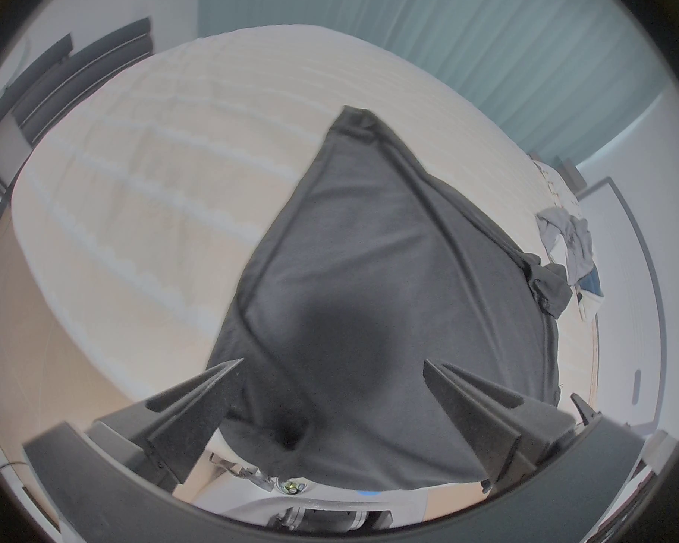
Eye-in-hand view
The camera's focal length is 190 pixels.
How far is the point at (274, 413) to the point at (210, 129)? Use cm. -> About 29.2 cm
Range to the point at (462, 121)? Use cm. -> About 45.7 cm
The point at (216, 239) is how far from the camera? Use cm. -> About 14.0 cm
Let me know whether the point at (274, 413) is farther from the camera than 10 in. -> No
